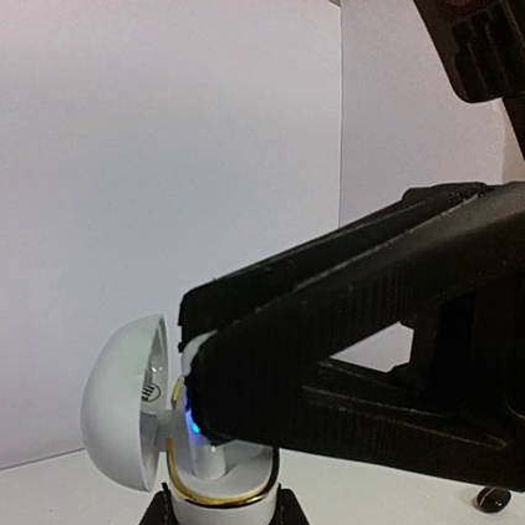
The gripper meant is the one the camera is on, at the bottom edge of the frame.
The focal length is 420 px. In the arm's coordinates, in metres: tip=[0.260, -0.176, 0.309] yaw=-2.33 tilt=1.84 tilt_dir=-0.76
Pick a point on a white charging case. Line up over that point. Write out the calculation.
White charging case: pixel (213, 524)
Going straight down, the gripper lands at: (224, 510)
Gap right in the picture ≈ -0.003 m
Gap up in the picture ≈ -0.019 m
Picture right, in the arm's axes = (cos(yaw), sin(yaw)) = (cos(-2.33), sin(-2.33)) = (-0.688, -0.725)
Picture up, in the arm's axes = (-sin(yaw), cos(yaw)) = (0.725, -0.688)
Move = gap right × picture right + gap up × picture up = -0.003 × (-0.688, -0.725) + (-0.019) × (0.725, -0.688) = (-0.012, 0.015) m
Target = tip + move = (0.260, -0.176) + (-0.012, 0.015) = (0.248, -0.161) m
Length of the move = √((-0.012)² + 0.015²) = 0.019 m
Lined up before moving (within 0.02 m)? 0.019 < 0.02, so yes
